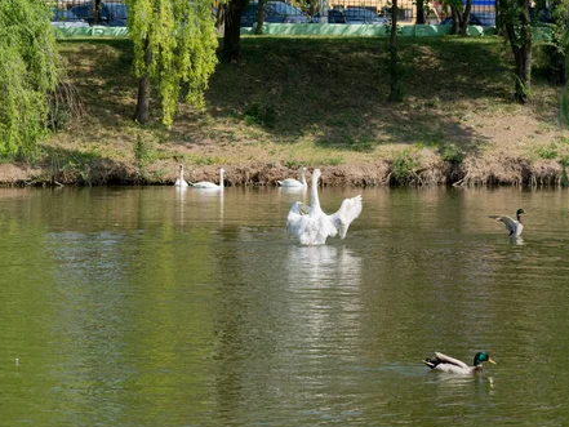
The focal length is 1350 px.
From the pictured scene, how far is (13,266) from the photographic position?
83.1 ft

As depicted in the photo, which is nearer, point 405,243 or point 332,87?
point 405,243

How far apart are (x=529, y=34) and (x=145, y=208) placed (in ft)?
66.1

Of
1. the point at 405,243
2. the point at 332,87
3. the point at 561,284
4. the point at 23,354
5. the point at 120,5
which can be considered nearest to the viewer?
the point at 23,354

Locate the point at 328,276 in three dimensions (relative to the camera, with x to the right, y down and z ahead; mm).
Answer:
(792, 1142, 24434)

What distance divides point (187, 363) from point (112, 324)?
9.13 ft

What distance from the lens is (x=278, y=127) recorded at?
1911 inches

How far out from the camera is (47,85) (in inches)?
1577

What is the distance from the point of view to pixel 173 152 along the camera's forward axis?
45.7 m

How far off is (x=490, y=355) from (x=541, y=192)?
2562 cm

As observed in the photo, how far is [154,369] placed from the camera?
1667 centimetres

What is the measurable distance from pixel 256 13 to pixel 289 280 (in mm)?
39029

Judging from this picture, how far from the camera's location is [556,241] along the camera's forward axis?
29.8 metres

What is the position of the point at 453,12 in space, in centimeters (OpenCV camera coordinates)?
(727, -866, 5831)

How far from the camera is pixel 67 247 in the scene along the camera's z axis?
28.2 meters

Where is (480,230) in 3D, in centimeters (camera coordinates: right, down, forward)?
(457, 39, 3161)

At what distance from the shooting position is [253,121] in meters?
48.7

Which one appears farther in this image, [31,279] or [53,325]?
[31,279]

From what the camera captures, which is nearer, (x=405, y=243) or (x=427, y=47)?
(x=405, y=243)

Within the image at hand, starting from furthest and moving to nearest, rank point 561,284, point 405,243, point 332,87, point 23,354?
point 332,87 > point 405,243 > point 561,284 > point 23,354

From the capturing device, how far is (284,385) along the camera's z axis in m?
15.9

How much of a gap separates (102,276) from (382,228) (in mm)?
9539

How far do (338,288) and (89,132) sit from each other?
25.0 m
